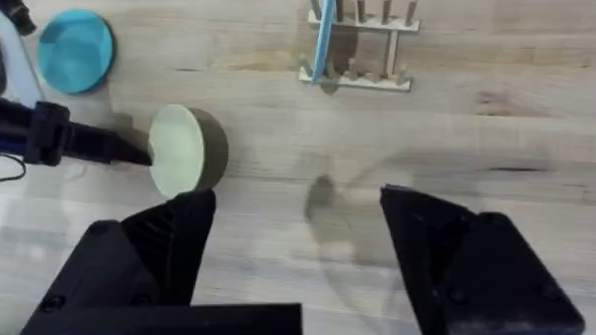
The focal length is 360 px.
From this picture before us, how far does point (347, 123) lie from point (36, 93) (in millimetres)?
341

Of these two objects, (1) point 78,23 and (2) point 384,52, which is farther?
(1) point 78,23

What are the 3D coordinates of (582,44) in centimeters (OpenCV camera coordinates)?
(30.4, -13.2, 39.1)

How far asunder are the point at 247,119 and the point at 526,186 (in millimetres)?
326

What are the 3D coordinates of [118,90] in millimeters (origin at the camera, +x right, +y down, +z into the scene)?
(-241, -104, 487)

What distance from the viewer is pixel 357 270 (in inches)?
16.70

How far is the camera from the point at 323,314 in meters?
0.429

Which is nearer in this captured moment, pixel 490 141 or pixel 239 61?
pixel 490 141

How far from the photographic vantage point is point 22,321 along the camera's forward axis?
1.644ft

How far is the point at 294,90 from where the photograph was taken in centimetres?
44.4

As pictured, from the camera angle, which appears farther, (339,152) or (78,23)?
(78,23)

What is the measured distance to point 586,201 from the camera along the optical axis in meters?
0.385

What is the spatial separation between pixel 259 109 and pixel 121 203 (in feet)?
0.734

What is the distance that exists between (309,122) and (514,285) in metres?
0.344

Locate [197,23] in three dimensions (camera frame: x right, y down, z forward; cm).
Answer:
(-12.9, -18.6, 47.0)

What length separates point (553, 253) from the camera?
389 mm

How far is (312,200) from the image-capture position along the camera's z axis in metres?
0.436

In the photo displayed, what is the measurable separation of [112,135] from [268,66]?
0.199m

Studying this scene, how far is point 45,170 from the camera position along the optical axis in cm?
50.2

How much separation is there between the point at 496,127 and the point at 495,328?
35.5cm

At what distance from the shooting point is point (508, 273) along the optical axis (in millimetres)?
117
